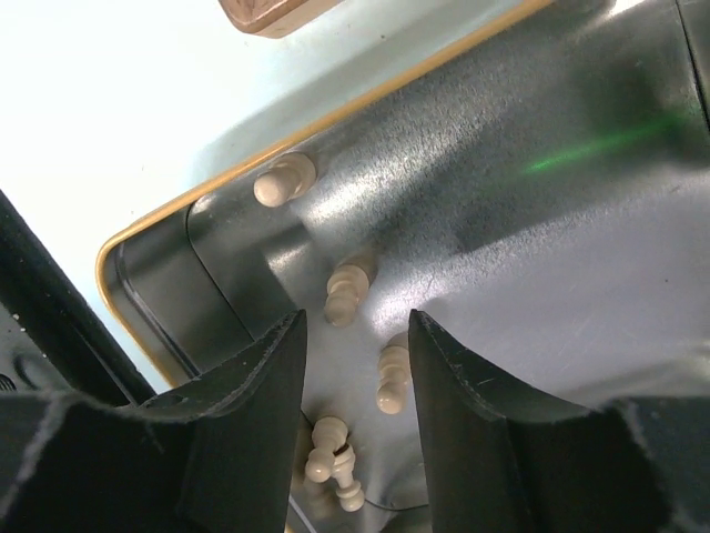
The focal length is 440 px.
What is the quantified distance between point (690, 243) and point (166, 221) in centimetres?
18.1

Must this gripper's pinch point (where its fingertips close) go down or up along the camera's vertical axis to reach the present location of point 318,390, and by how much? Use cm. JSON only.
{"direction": "down", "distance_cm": 3.8}

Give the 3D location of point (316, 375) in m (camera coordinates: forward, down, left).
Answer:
(0.194, 0.048, 0.019)

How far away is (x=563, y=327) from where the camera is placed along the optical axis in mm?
165

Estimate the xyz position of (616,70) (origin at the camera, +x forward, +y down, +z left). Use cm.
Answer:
(12.9, -6.0, -7.7)

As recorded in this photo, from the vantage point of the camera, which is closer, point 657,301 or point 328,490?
point 657,301

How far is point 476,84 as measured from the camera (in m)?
0.137

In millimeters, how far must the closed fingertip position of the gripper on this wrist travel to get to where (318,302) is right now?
33

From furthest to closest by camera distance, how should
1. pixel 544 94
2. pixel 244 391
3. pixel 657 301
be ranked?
1. pixel 657 301
2. pixel 544 94
3. pixel 244 391

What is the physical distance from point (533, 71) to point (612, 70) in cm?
2.3

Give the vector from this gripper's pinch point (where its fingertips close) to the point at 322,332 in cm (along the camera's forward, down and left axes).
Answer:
(3.5, 1.0, 1.5)

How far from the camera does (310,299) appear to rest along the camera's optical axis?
17.9cm

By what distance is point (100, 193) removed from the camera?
17.9cm

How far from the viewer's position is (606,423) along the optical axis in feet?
0.119

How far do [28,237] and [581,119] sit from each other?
237 millimetres

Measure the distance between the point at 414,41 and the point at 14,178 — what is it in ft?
0.571

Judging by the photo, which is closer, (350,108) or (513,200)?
(350,108)

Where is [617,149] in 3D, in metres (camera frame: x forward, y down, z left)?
(0.138, -0.038, -0.082)

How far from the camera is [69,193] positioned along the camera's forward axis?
18.2cm

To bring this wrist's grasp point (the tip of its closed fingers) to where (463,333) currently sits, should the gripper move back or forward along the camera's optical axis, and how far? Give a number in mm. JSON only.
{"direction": "forward", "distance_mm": 24}

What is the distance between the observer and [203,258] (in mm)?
177

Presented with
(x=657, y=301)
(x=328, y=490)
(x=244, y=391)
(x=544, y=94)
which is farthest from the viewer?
(x=328, y=490)

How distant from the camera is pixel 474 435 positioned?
0.213 feet

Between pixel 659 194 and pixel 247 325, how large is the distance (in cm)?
16.2

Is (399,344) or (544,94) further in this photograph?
(399,344)

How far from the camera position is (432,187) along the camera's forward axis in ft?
0.499

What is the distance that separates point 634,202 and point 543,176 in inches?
1.24
